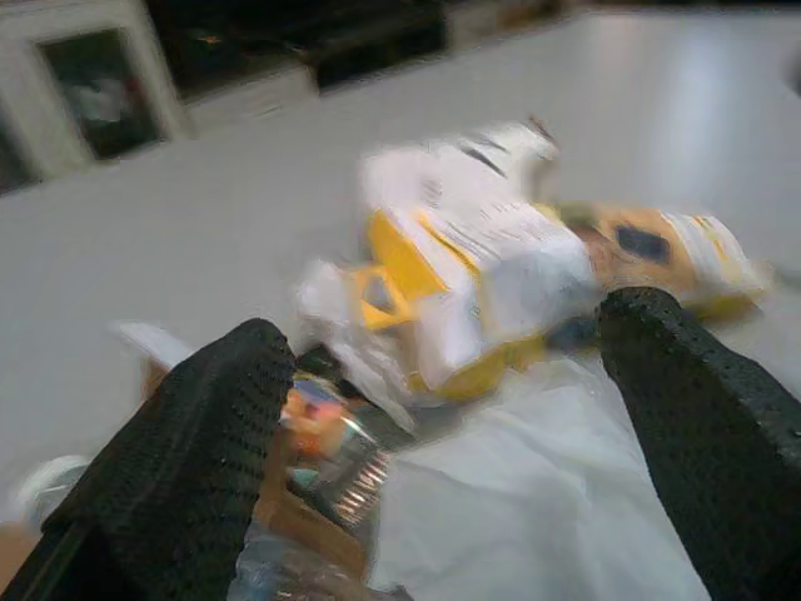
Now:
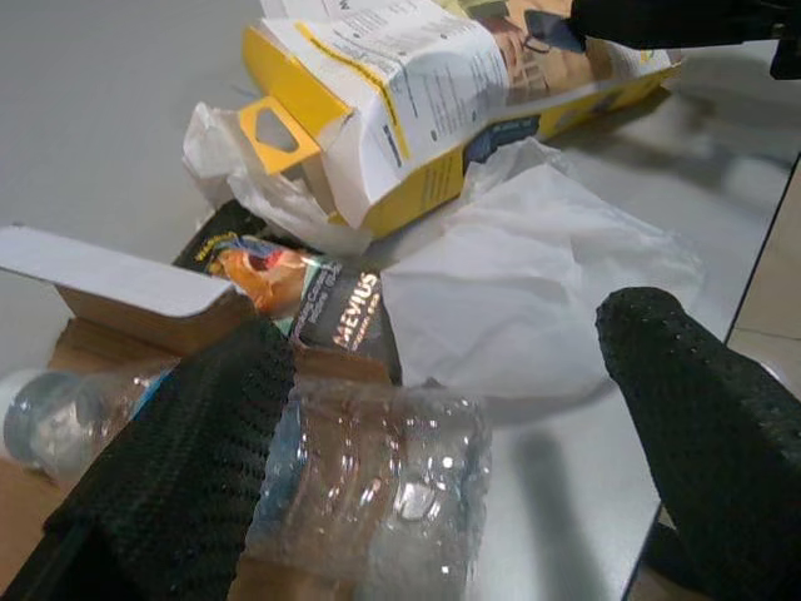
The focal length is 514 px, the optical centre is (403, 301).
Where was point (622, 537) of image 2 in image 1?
out of view
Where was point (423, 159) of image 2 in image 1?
[505, 339]
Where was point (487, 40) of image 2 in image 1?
[577, 247]
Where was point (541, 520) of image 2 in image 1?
out of view
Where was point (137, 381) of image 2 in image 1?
hidden
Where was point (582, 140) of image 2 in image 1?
hidden
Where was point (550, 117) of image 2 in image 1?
hidden
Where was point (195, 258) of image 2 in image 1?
hidden
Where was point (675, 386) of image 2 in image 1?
on the gripper
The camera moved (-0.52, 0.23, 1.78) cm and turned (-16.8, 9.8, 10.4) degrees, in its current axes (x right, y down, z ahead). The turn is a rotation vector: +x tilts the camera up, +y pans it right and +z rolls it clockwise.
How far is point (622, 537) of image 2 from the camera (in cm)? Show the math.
In image 1: out of view, so can't triangulate
Depth by eye ≈ 14.6 cm
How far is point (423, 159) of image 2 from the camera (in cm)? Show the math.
In image 1: (505, 339)
Lens distortion: small
Without the rotation = (505, 339) rotated by (16.8, -9.8, -10.4) degrees = (408, 176)
Disparity in y = 176 - 159 = 17 px
Pixels from centre = 176 - 301 = -125 px
Depth = (focal length * move down - pixels from centre * move ahead) / disparity = (514 * 0.23 - (-125) * 1.78) / 17 = (118.22 - (-222.5)) / 17 = 340.72 / 17 = 20.0 cm
